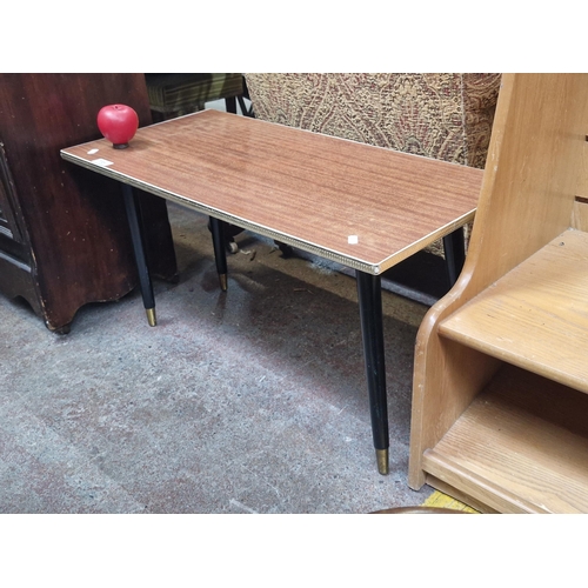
**Question:** Say how far the red ceramic vase @ (118, 124) is from the wooden table top @ (294, 185). Round it.
**Answer:** 0.4 meters

**Question:** The black tapered table leg @ (375, 362) length? Round it.
**Answer:** 0.3 meters

**Question:** Would the red ceramic vase @ (118, 124) make it through a 0.04 meters-wide passage? Write 1 for yes and 0 for no.
**Answer:** 0

